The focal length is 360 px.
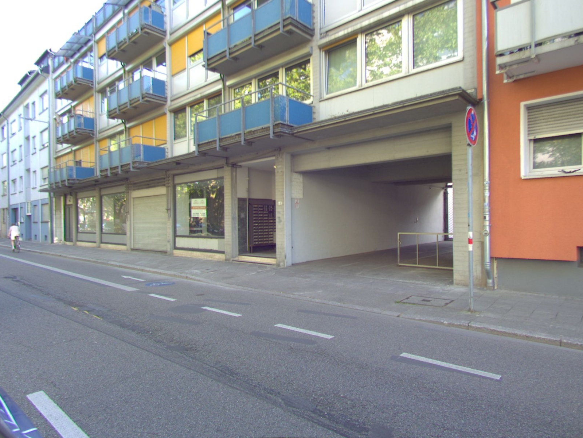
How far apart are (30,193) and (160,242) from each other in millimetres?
22678

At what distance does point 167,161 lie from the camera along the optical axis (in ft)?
44.7

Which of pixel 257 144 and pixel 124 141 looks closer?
pixel 257 144

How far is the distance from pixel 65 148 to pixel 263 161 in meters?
19.4

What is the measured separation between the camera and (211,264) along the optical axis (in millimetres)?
12364

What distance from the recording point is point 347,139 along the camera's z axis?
940cm

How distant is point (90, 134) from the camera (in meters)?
20.6

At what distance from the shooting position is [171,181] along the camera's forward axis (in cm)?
1532

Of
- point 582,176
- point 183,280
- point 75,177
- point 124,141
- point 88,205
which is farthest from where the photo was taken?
point 88,205

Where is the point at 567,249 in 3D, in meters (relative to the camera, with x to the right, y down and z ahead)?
(4.70, 0.50, 6.23)

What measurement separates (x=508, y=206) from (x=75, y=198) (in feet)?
80.5

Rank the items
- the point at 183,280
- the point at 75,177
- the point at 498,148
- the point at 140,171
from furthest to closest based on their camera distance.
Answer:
1. the point at 75,177
2. the point at 140,171
3. the point at 183,280
4. the point at 498,148

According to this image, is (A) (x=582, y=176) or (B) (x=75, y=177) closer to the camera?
(A) (x=582, y=176)

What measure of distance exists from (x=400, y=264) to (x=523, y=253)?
384cm

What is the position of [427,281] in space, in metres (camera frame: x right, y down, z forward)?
(3.02, 1.35, 8.08)

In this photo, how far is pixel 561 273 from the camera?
21.1ft

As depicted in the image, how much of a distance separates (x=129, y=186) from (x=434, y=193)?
16089mm

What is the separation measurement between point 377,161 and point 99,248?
57.9ft

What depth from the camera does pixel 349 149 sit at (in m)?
9.99

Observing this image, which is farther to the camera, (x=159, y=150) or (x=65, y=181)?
(x=65, y=181)

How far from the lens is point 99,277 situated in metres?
10.8

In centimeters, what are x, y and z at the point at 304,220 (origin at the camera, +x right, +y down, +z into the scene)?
(41, 5, 1171)

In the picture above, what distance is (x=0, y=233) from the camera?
42.0 m
